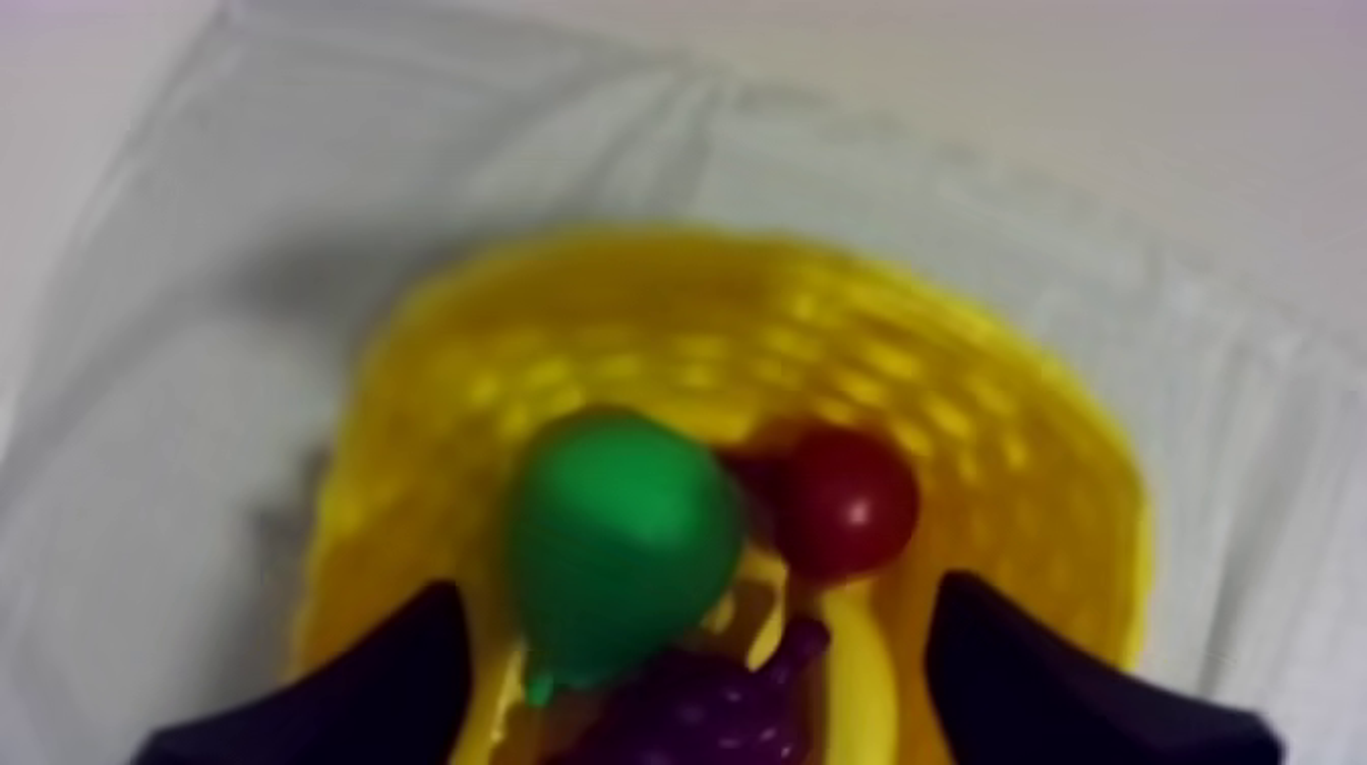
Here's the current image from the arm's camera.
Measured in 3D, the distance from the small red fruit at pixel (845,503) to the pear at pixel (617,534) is 2.7 inches.
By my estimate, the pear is 8.1 inches from the camera.
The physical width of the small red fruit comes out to 1.8 inches.
